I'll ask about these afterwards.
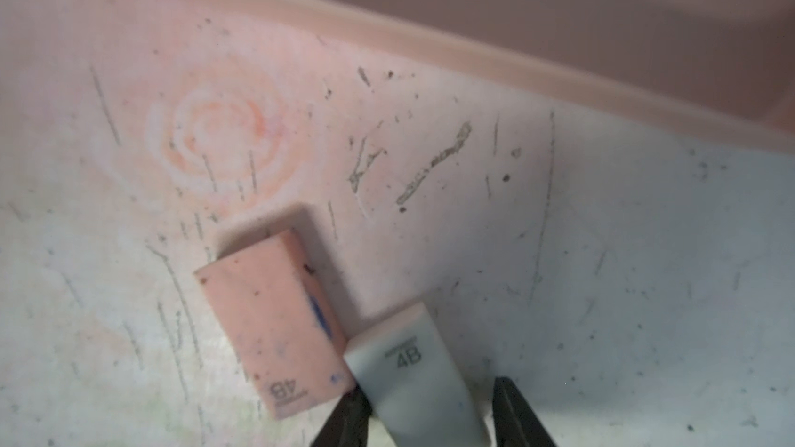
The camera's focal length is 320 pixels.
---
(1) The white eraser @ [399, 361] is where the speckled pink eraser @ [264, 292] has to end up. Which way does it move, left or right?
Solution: right
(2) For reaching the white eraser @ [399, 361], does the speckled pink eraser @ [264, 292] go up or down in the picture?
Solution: down
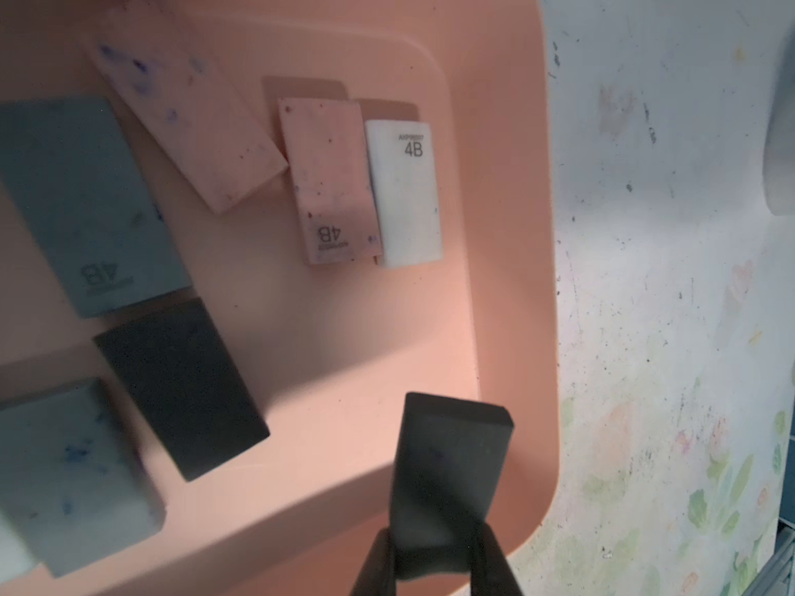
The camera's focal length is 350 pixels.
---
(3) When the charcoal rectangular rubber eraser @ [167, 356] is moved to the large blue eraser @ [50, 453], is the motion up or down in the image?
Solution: down
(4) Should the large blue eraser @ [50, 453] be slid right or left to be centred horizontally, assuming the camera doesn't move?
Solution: right
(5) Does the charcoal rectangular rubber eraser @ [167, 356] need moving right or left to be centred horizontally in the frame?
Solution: right
